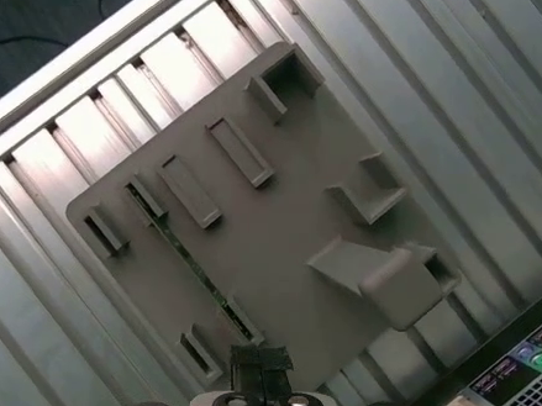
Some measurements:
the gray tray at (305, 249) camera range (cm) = 36
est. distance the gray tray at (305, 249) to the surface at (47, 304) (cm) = 19
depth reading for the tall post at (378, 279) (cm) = 23
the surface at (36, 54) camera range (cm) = 114
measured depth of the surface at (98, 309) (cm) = 35
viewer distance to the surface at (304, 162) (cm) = 36
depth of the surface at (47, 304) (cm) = 35
